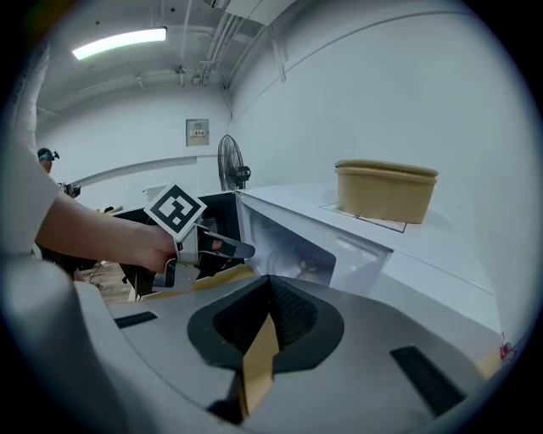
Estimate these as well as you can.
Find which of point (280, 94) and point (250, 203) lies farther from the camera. point (280, 94)
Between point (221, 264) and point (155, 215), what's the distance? 13.3 centimetres
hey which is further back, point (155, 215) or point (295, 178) point (295, 178)
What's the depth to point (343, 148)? 71.0 centimetres
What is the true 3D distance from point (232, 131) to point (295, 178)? 204.1 centimetres
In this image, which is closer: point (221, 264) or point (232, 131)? point (221, 264)
